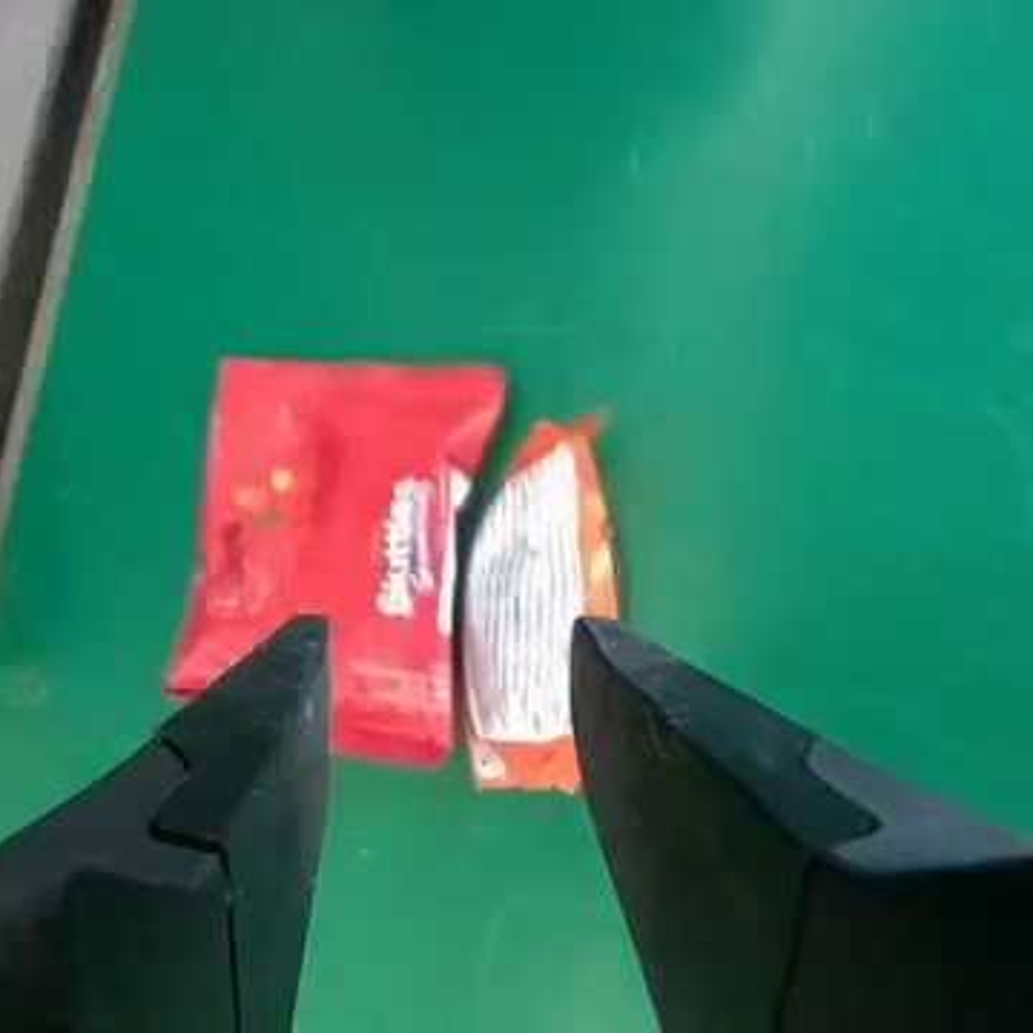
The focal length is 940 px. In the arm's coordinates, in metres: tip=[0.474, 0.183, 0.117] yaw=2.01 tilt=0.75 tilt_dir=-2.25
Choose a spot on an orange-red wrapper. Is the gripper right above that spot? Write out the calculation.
Orange-red wrapper: at (520, 606)
Going straight down, the gripper lands at: (620, 729)
Gap right in the image ≈ -0.016 m
Gap up in the image ≈ 0.025 m
Image right, in the arm's axes = (cos(yaw), sin(yaw)) = (cos(2.01), sin(2.01)) = (-0.425, 0.905)
Image up, in the arm's axes = (-sin(yaw), cos(yaw)) = (-0.905, -0.425)
Move = gap right × image right + gap up × image up = -0.016 × (-0.425, 0.905) + 0.025 × (-0.905, -0.425) = (-0.016, -0.025) m
New position = tip + move = (0.474, 0.183) + (-0.016, -0.025) = (0.458, 0.158) m
Length of the move = √((-0.016)² + (-0.025)²) = 0.030 m
Lined up (within 0.02 m)? 0.030 ≥ 0.02, so no
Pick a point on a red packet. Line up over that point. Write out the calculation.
Red packet: at (328, 555)
Going straight down, the gripper lands at: (620, 729)
Gap right in the image ≈ -0.062 m
Gap up in the image ≈ 0.040 m
Image right, in the arm's axes = (cos(yaw), sin(yaw)) = (cos(2.01), sin(2.01)) = (-0.425, 0.905)
Image up, in the arm's axes = (-sin(yaw), cos(yaw)) = (-0.905, -0.425)
Move = gap right × image right + gap up × image up = -0.062 × (-0.425, 0.905) + 0.040 × (-0.905, -0.425) = (-0.010, -0.073) m
New position = tip + move = (0.474, 0.183) + (-0.010, -0.073) = (0.464, 0.110) m
Length of the move = √((-0.010)² + (-0.073)²) = 0.074 m
Lined up already (within 0.02 m)? 0.074 ≥ 0.02, so no
